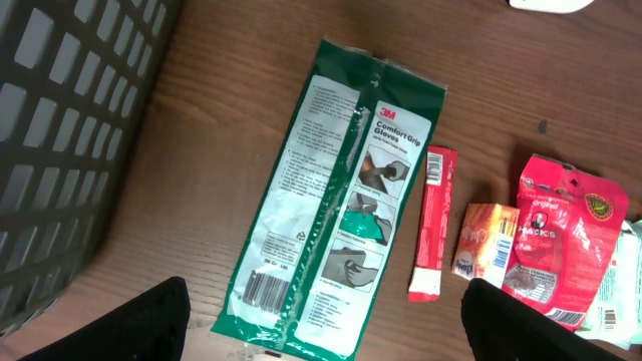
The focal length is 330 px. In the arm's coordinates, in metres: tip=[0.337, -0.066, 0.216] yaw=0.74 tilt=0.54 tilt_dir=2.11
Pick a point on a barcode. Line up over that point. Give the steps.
Barcode: at (267, 289)
Going straight down, the gripper lands at: (294, 233)
Error right in the picture ≈ -0.024 m
Error up in the picture ≈ -0.051 m
Picture right, in the arm's axes = (cos(yaw), sin(yaw)) = (cos(0.74), sin(0.74)) = (0.738, 0.674)
Picture up, in the arm's axes = (-sin(yaw), cos(yaw)) = (-0.674, 0.738)
Move = error right × picture right + error up × picture up = -0.024 × (0.738, 0.674) + (-0.051) × (-0.674, 0.738) = (0.017, -0.054) m
Target = tip + move = (0.337, -0.066) + (0.017, -0.054) = (0.354, -0.120) m
Length of the move = √(0.017² + (-0.054)²) = 0.057 m
Lined up already (within 0.02 m)? 0.057 ≥ 0.02, so no
